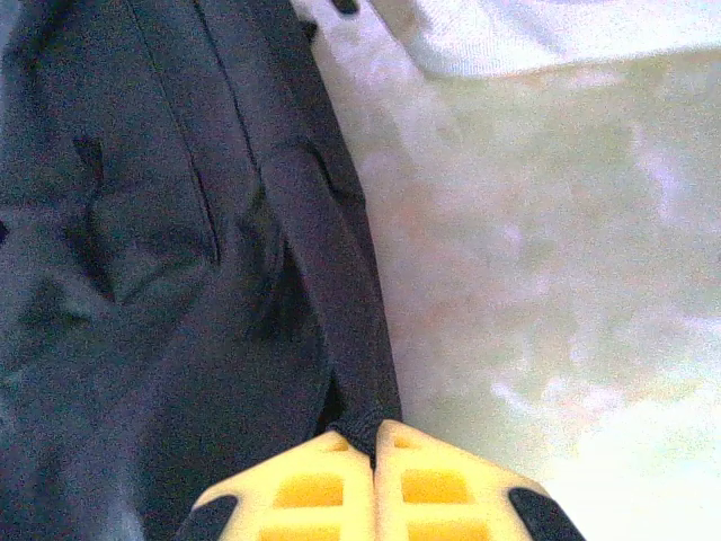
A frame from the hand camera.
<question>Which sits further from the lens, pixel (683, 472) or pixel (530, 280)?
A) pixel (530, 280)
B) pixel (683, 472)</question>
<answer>A</answer>
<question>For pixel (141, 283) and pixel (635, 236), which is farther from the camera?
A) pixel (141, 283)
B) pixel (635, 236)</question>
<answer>A</answer>
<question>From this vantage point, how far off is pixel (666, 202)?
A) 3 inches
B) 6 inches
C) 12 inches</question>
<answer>B</answer>
